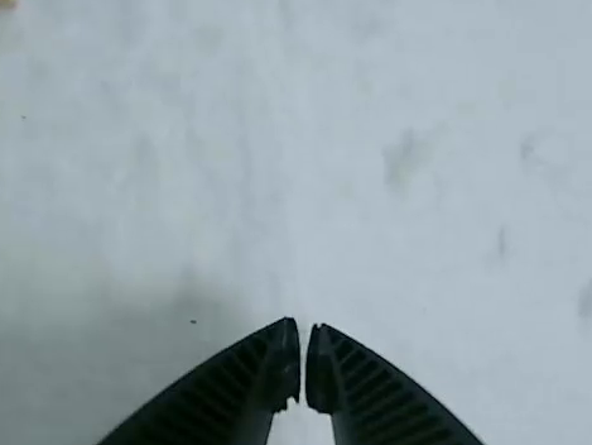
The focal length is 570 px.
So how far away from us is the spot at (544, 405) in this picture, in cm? 19.4 centimeters
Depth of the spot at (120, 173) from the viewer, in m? 0.160 meters
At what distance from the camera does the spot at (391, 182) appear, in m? 0.188 meters
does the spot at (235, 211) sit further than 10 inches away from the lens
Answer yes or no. no
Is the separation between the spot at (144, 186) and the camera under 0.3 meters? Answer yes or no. yes
